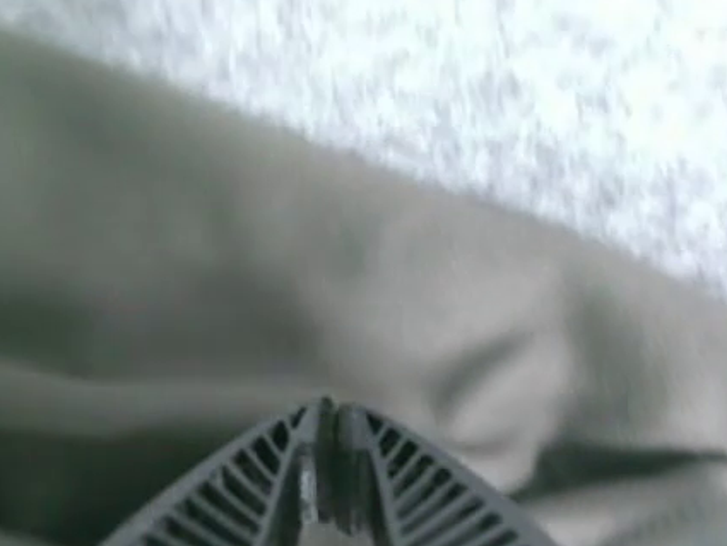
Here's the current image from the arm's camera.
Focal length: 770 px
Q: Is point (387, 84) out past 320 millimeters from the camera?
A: no
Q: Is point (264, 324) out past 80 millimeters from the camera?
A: yes
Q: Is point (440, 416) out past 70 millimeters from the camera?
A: yes
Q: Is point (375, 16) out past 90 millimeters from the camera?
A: yes
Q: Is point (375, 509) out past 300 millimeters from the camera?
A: no
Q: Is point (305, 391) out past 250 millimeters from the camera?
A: no
